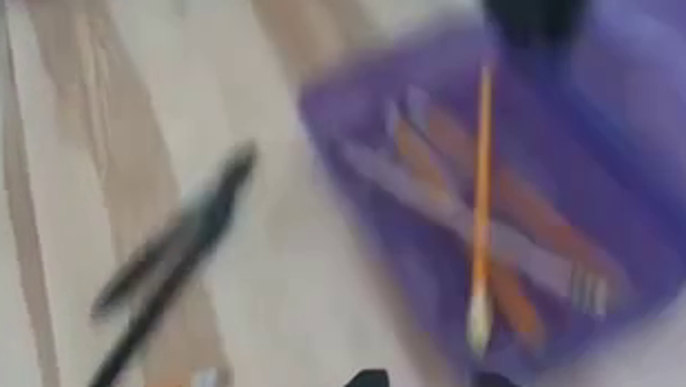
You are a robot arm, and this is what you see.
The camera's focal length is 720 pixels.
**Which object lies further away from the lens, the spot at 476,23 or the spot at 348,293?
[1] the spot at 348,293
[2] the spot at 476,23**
2

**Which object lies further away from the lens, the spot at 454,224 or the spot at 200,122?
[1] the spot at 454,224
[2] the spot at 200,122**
2

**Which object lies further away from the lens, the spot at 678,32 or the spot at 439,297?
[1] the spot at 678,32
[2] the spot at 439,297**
1

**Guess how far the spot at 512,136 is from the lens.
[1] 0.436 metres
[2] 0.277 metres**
1

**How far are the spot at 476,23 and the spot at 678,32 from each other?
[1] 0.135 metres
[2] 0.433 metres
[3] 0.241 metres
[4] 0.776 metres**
1

